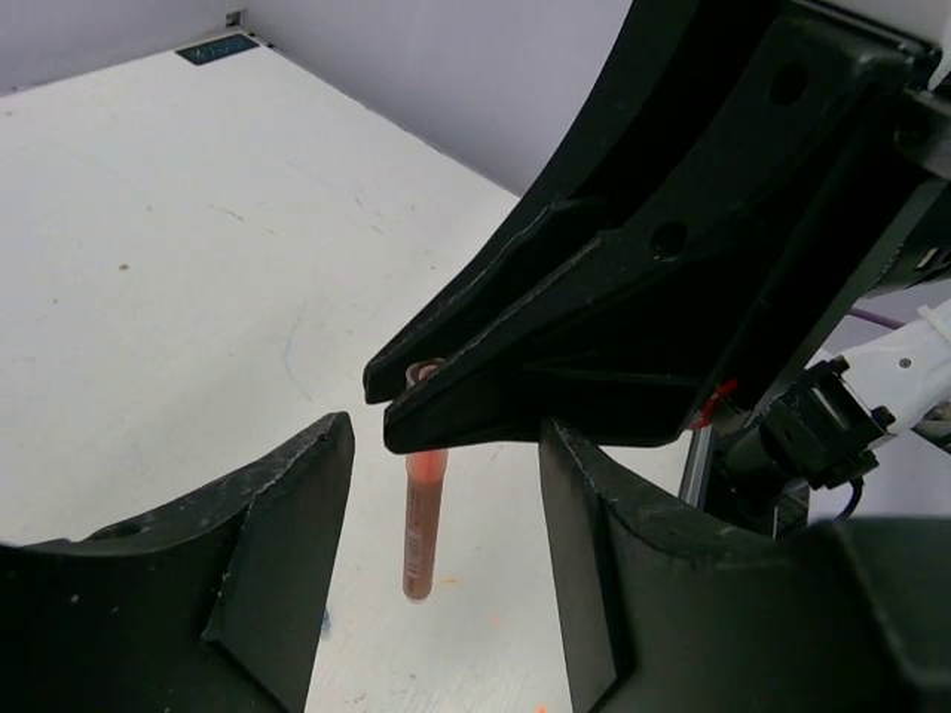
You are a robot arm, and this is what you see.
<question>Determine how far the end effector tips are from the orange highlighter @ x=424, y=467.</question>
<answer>It measures 2.2 centimeters.</answer>
